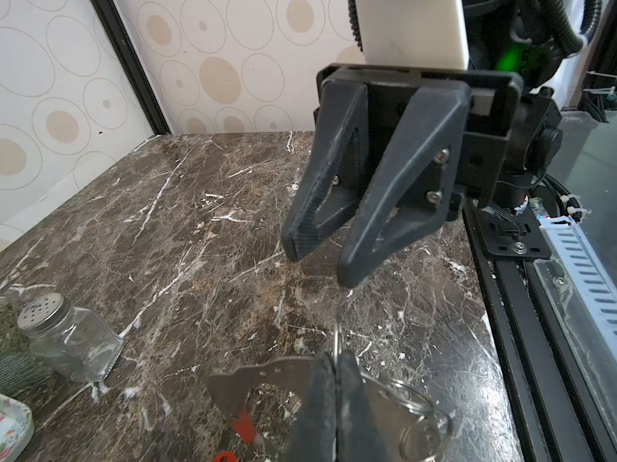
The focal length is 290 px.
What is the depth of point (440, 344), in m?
0.281
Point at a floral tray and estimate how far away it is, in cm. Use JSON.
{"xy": [10, 414], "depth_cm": 26.6}
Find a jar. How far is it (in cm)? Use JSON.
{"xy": [73, 340], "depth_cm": 25.8}
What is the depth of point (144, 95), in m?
0.734
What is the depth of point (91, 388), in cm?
28.2
